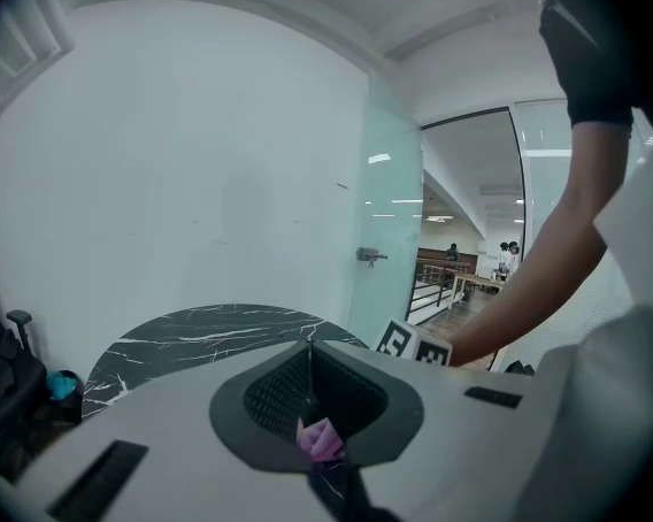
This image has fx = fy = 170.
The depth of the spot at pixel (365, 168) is 42.7 inches.
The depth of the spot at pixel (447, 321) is 104.5 inches.
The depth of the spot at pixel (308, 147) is 33.4 inches.
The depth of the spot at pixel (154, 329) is 15.4 inches.
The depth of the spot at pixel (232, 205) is 27.4 inches.
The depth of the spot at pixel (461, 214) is 130.0 inches.
